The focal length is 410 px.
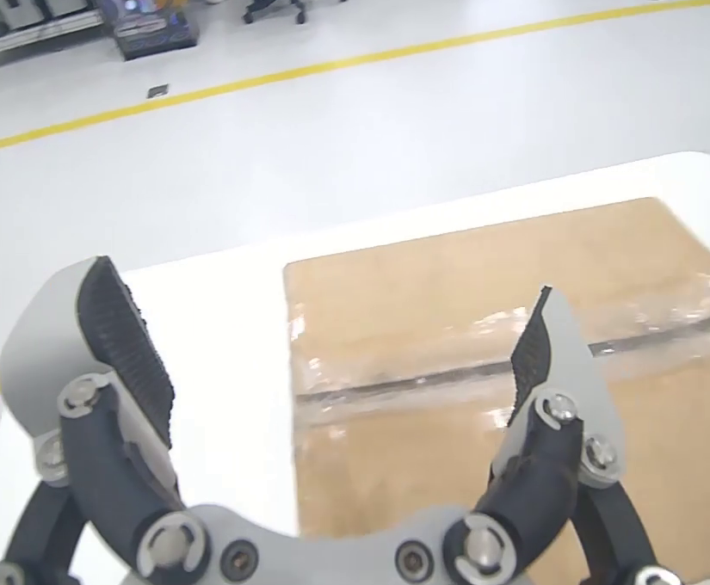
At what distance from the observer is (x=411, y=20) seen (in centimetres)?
225.0

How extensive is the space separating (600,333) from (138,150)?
1980 millimetres

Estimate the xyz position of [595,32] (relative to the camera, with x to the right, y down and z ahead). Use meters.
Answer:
(1.236, -1.328, 2.027)

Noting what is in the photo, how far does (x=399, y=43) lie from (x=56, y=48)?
2284mm

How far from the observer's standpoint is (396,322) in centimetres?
29.3

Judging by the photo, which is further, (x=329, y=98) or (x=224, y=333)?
(x=329, y=98)

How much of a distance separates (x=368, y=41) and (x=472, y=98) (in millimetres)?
771

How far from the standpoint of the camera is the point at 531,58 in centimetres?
192.8

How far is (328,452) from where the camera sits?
0.812 ft

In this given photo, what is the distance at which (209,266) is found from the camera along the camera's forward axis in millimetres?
550

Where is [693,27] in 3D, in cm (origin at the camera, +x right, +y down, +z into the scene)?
(175.5, -136.6, 200.6)

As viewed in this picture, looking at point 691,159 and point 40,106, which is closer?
point 691,159

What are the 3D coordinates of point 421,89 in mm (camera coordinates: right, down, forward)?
(305, -927, 1843)

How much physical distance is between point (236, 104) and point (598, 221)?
1.946 m

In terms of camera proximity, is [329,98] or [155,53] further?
[155,53]

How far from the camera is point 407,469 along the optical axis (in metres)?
0.240

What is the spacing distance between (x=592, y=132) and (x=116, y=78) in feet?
7.913

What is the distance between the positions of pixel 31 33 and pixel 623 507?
11.278 feet

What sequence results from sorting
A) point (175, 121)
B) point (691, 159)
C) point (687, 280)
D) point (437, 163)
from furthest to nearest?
point (175, 121)
point (437, 163)
point (691, 159)
point (687, 280)

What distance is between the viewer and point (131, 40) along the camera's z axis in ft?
7.228

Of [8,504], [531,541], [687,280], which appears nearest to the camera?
[531,541]

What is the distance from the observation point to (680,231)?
0.999 feet

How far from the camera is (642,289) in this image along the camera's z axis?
0.904ft
